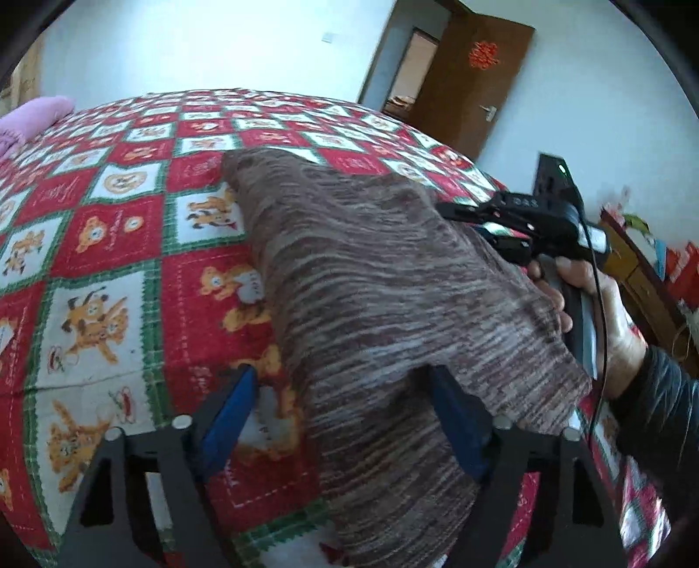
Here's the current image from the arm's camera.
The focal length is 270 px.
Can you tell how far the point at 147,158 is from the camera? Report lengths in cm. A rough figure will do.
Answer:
Depth: 23 centimeters.
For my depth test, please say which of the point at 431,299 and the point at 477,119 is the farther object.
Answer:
I'd go with the point at 477,119.
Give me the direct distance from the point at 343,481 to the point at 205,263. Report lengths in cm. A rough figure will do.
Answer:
Approximately 15 centimeters.
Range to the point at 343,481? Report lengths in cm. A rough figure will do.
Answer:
It's 9 centimeters away.
